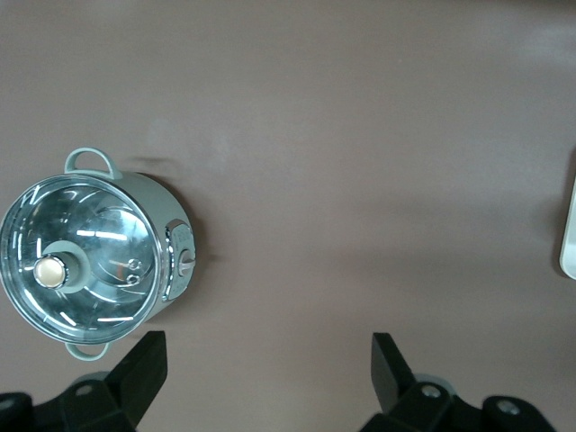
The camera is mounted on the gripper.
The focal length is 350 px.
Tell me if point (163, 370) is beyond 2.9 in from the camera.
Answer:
yes
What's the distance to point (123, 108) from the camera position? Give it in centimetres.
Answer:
approx. 58.4 cm
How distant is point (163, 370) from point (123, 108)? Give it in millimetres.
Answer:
approx. 551 mm
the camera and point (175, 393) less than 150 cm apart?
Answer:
yes
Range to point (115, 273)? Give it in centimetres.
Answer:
approx. 56.3 cm
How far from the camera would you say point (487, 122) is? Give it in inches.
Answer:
approx. 21.1 in
